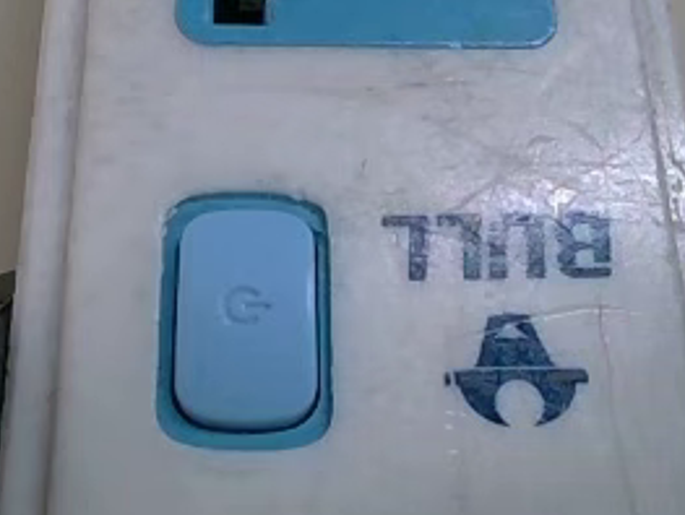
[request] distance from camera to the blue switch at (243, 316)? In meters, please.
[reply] 0.078 meters
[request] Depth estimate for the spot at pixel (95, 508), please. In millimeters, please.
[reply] 72 millimeters
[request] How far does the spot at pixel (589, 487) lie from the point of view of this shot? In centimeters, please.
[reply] 7.6 centimeters
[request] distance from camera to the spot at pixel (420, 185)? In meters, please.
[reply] 0.084 meters
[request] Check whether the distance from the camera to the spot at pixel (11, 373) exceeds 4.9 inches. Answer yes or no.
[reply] No
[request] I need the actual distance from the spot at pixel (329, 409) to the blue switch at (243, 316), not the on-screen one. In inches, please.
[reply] 0.4 inches
